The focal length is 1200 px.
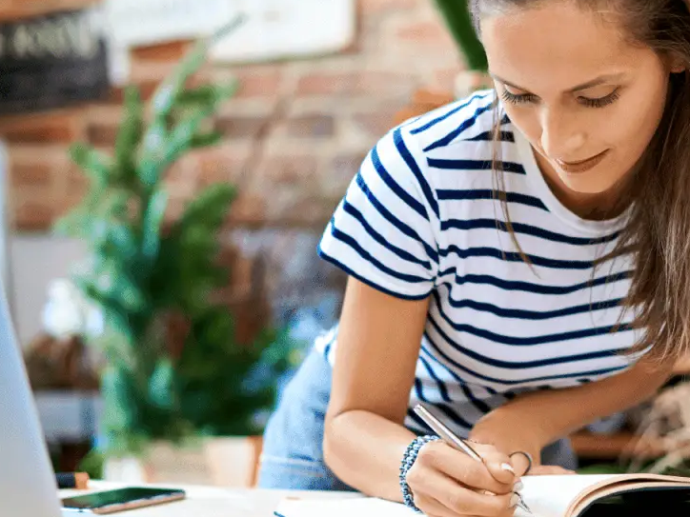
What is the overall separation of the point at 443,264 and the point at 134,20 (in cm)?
180

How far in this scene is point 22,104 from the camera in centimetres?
282

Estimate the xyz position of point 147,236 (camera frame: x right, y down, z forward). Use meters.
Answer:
(-0.39, -0.04, 2.37)

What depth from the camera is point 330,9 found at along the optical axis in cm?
255

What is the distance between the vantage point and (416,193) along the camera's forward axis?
3.49 feet

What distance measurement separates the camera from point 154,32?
8.87ft

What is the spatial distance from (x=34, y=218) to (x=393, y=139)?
1892 millimetres

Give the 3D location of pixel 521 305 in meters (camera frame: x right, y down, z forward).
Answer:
(0.17, 0.04, 1.13)

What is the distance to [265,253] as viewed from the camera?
101 inches

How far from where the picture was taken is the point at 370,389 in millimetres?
1062

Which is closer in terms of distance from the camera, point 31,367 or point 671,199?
point 671,199

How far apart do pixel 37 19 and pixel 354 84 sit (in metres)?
0.79

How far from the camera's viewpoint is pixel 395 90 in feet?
8.32

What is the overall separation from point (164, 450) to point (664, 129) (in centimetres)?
151

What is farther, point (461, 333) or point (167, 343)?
point (167, 343)

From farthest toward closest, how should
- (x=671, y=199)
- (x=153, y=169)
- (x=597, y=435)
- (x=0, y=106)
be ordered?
(x=0, y=106), (x=153, y=169), (x=597, y=435), (x=671, y=199)

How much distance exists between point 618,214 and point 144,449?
1434 mm

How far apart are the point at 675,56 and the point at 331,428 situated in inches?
17.1

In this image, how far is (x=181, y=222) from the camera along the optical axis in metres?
2.43

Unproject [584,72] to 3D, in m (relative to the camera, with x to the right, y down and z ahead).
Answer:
(0.18, -0.14, 0.90)

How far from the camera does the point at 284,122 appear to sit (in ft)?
8.62

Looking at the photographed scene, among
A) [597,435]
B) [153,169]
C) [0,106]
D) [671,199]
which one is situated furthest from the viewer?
[0,106]
